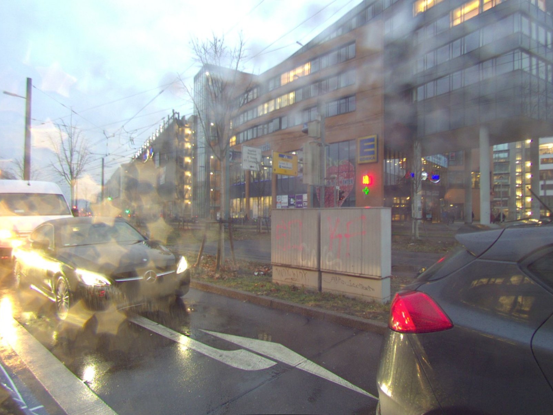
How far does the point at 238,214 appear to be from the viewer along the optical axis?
60944 millimetres

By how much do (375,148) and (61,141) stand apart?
3108 centimetres

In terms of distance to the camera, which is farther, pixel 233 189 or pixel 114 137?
pixel 233 189

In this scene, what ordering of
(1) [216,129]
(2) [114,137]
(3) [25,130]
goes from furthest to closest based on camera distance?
(2) [114,137], (3) [25,130], (1) [216,129]

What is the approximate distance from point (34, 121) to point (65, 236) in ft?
65.9

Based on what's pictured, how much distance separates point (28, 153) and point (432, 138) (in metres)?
36.8

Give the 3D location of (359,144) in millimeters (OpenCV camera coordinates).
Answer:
(9728, -7123, 40099)

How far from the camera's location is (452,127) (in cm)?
3429

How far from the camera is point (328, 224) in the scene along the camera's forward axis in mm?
5862

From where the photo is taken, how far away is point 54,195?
10885mm

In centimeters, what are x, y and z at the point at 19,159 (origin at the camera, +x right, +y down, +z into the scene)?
(-1801, -323, 2448)

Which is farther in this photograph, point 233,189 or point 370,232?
point 233,189

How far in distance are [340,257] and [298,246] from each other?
93cm

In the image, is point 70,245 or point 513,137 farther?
point 513,137

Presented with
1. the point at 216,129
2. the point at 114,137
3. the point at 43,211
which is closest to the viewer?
the point at 216,129

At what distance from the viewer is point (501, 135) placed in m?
36.6

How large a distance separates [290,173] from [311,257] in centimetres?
2856

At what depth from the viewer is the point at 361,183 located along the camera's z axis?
131 feet

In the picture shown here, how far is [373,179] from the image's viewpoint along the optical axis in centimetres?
3908

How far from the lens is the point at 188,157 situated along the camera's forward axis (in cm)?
7922

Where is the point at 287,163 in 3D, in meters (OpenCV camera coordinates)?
(1.13, -4.24, 34.06)

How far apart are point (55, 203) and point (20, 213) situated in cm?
193

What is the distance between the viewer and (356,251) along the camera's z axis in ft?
18.0
